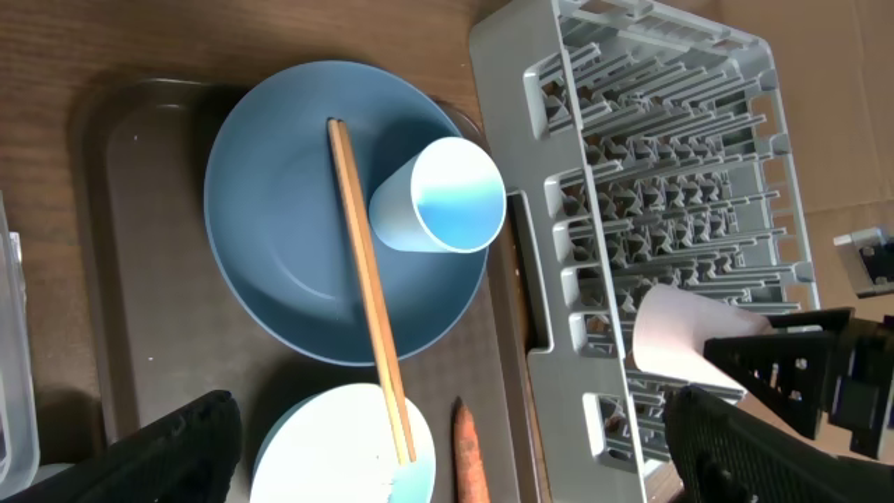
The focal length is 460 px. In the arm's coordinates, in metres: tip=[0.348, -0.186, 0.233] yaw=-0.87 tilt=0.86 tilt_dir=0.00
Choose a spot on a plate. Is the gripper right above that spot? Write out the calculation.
Plate: at (274, 217)
Spot straight below the gripper: (220, 352)
Gap right in the image ≈ 0.025 m
Gap up in the image ≈ 0.089 m
Image right, in the arm's axes = (cos(yaw), sin(yaw)) = (cos(-0.87), sin(-0.87)) = (0.645, -0.764)
Image up, in the arm's axes = (-sin(yaw), cos(yaw)) = (0.764, 0.645)
Move = gap right * image right + gap up * image up = 0.025 * (0.645, -0.764) + 0.089 * (0.764, 0.645) = (0.084, 0.038) m
Target = tip + move = (0.348, -0.186) + (0.084, 0.038) = (0.432, -0.148) m
Distance to move = sqrt(0.084^2 + 0.038^2) = 0.092 m
Lined up (within 0.02 m)? 0.092 >= 0.02, so no
